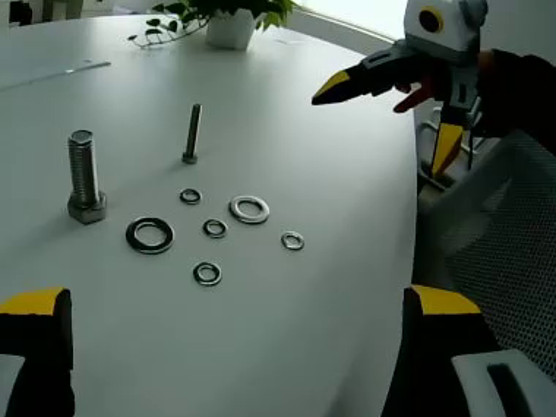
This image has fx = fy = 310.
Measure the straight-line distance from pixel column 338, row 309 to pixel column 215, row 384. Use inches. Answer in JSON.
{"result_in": 4.0}
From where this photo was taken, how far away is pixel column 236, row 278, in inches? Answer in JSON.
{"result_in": 8.3}
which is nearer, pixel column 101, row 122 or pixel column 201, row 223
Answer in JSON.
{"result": "pixel column 201, row 223"}
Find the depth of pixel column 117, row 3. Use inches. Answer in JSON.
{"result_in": 108.3}
